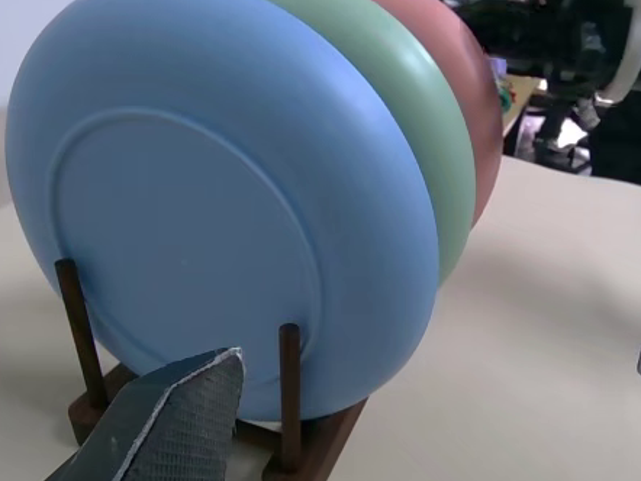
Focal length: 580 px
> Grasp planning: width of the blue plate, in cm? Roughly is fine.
17
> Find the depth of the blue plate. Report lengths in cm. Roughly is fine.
19
